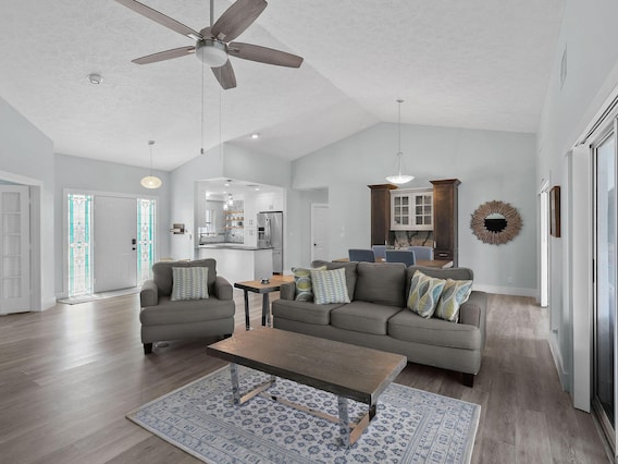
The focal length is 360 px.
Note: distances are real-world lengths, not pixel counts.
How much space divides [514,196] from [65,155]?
8.09 m

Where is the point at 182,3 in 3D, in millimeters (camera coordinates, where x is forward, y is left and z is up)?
(3374, 1216, 2182)

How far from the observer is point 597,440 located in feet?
7.30

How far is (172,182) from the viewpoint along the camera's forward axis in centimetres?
785

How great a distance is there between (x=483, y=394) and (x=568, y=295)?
997mm

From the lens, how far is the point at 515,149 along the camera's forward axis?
6565 mm

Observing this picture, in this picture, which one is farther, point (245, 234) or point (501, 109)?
point (245, 234)

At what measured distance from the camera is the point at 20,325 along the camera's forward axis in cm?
456

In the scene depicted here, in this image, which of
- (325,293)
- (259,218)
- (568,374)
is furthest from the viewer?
(259,218)

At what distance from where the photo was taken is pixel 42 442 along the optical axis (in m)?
2.10

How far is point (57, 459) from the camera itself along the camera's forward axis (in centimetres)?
195

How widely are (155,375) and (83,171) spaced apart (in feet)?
16.5

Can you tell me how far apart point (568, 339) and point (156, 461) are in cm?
300

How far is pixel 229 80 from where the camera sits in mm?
3058

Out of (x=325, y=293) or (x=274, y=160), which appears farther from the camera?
(x=274, y=160)

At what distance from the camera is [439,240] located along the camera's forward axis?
22.3 feet

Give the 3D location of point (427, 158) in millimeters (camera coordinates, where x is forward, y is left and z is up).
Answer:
(7352, -2397, 1496)

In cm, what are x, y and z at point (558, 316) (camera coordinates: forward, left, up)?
(346, -236, -80)

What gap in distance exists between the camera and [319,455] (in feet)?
6.64

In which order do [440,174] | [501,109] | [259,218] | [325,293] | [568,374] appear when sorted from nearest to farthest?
[568,374] → [325,293] → [501,109] → [440,174] → [259,218]

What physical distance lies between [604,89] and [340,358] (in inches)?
78.2

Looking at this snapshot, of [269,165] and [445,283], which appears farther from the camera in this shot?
[269,165]

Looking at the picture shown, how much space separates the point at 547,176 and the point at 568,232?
1.96 m
